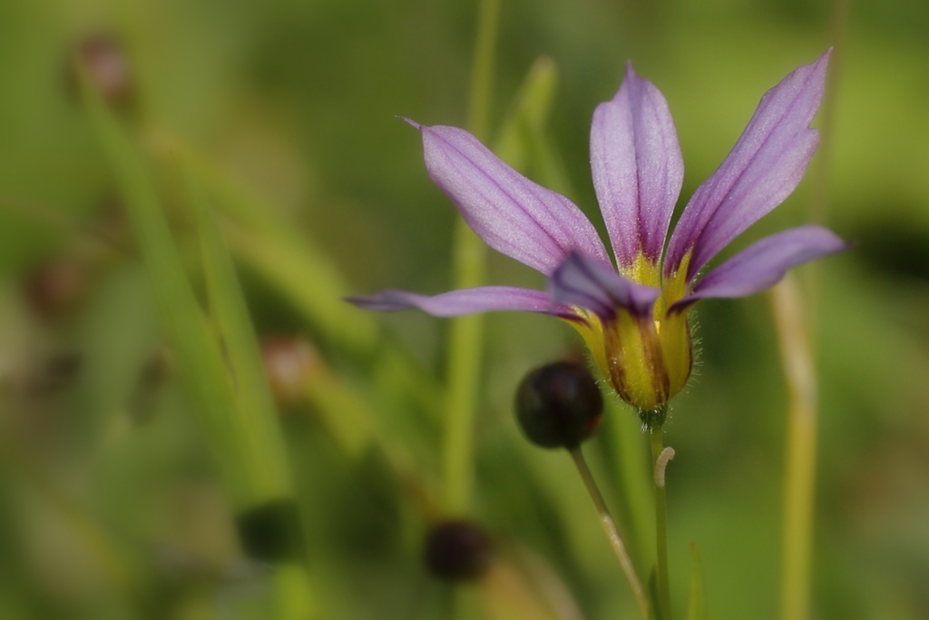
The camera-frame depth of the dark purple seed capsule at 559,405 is 58 millimetres.
